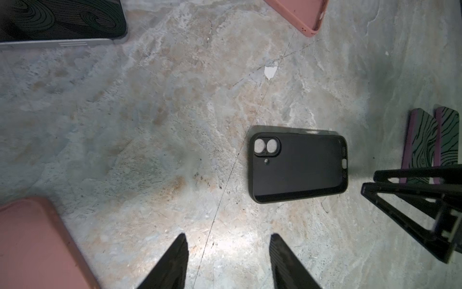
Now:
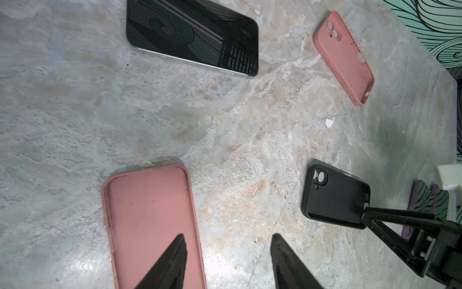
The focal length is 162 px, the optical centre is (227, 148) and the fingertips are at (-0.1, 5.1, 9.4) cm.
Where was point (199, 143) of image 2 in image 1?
[60, 158]
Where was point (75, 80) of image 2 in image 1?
out of view
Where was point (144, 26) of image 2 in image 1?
out of view
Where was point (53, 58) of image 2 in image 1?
out of view
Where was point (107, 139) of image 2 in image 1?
out of view
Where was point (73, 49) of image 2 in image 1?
out of view
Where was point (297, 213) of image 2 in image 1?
[242, 201]
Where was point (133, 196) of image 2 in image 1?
out of view
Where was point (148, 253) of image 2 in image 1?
out of view
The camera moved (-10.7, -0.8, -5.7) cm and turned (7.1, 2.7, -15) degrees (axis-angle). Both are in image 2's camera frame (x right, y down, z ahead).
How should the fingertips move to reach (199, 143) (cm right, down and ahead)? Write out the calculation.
In image 1: (60, 158)
Lens distortion: small
Without the rotation = (60, 158) rotated by (-7.1, -2.7, 15) degrees = (44, 132)
Shift in x = 44 - 199 = -155 px
Pixels from centre = 44 - 227 = -183 px
Depth = (focal length · move right - pixels from centre · move ahead) / shift = (162 · (-10.7) - (-183) · (-5.7)) / (-155) = (-1733.4 - 1043.1) / (-155) = -2776.5 / (-155) = 17.9 cm
Right of the camera = (x - centre x) · depth / focal length = (199 - 227) · 17.9 / 162 = -3.1 cm
Down from the camera = (y - centre y) · depth / focal length = (143 - 148) · 17.9 / 162 = -0.6 cm
From the fingertips = (right, down, depth) - fingertips = (-3.1, -0.6, 17.9) - (-0.1, 5.1, 9.4) = (-3.0, -5.7, 8.5) cm
Between the fingers? no
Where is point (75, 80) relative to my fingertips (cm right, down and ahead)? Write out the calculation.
In image 1: out of view, so can't triangulate
Depth ≈ 14.0 cm
Right of the camera ≈ -13.2 cm
Down from the camera ≈ -5.6 cm
From the fingertips = (right, down, depth) - fingertips = (-13.2, -5.6, 14.0) - (-0.1, 5.1, 9.4) = (-13.1, -10.7, 4.6) cm
Between the fingers? no
